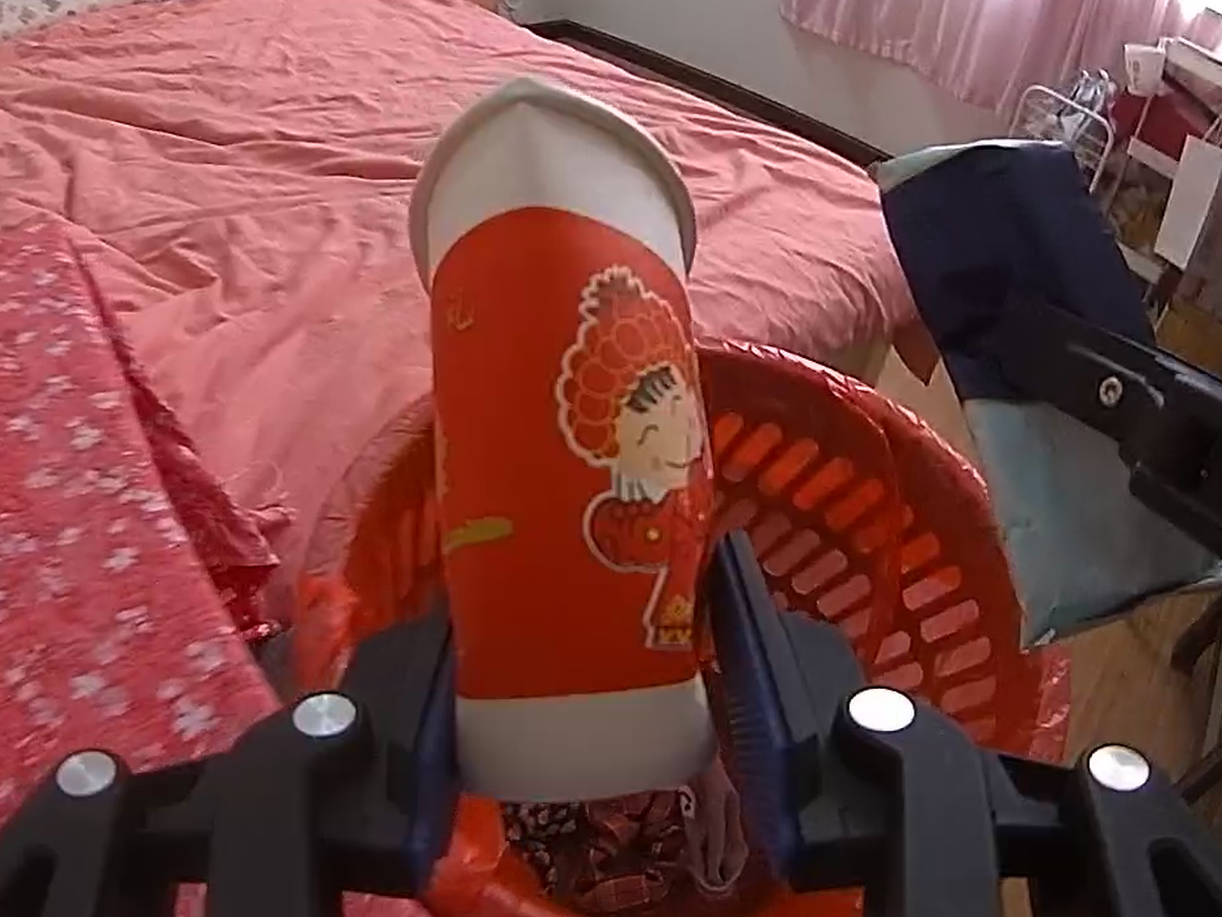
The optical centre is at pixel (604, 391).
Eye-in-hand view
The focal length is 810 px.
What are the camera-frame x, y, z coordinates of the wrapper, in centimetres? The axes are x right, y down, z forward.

(8.5, -1.4, 15.2)

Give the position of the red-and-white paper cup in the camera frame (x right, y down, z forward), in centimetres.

(-0.4, 0.7, 9.6)

